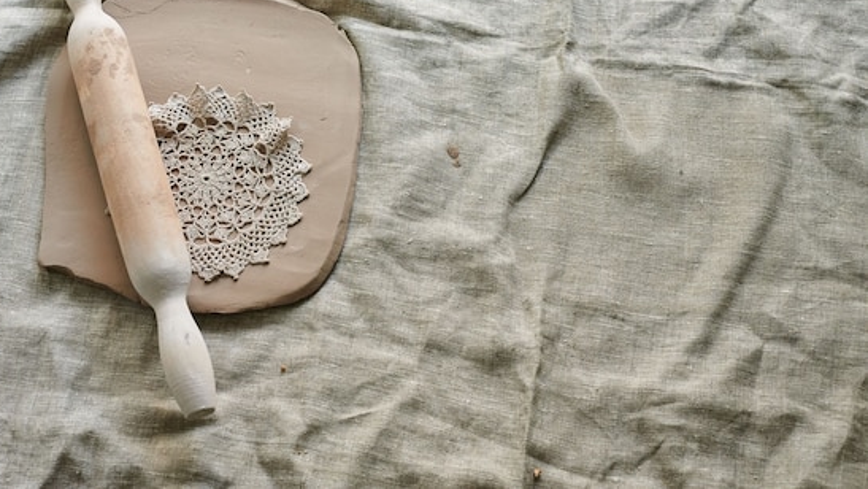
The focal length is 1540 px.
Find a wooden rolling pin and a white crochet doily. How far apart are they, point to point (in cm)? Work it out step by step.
Wooden rolling pin: pixel (132, 170), depth ≈ 119.0 cm
White crochet doily: pixel (229, 177), depth ≈ 124.5 cm
Difference across the image ≈ 7.0 cm
Depth difference = 124.5 − 119.0 = 5.5 cm
Total distance = √(difference across the image² + depth difference²) = √(7.0² + 5.5²) = 8.9 cm
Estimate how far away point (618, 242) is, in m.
1.253
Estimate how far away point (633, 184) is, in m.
1.274
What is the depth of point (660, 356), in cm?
121.3
